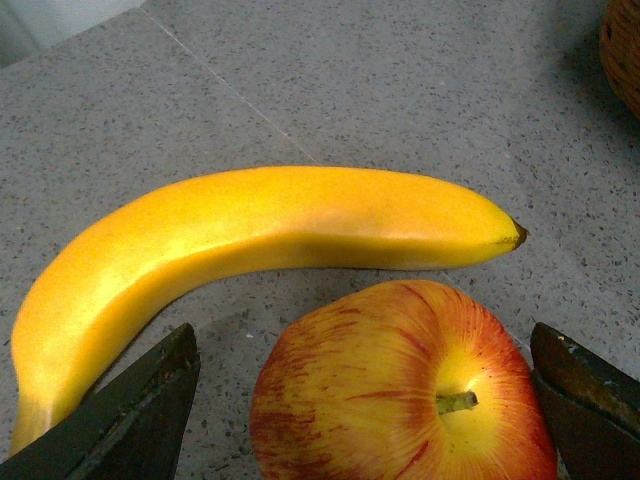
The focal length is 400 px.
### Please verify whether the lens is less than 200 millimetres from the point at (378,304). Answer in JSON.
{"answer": true}

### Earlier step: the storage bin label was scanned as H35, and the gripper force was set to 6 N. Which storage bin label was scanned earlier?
The storage bin label scanned earlier was H35.

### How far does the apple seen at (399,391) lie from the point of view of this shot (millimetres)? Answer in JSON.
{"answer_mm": 78}

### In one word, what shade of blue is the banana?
Yellow

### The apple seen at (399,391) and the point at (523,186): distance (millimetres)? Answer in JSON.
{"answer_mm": 146}

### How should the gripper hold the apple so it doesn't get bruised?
Gently, around its sides

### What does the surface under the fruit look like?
It is a grey, speckled surface with a thin pale line running across it.

